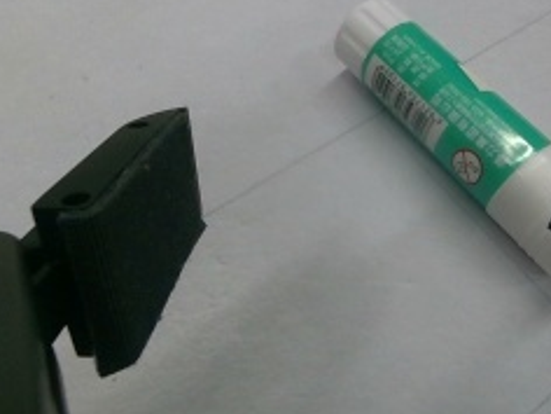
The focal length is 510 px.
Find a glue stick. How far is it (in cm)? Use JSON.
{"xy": [500, 160], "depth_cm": 13.0}
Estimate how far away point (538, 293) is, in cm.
13.5
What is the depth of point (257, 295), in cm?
13.3
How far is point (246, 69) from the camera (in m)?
0.172
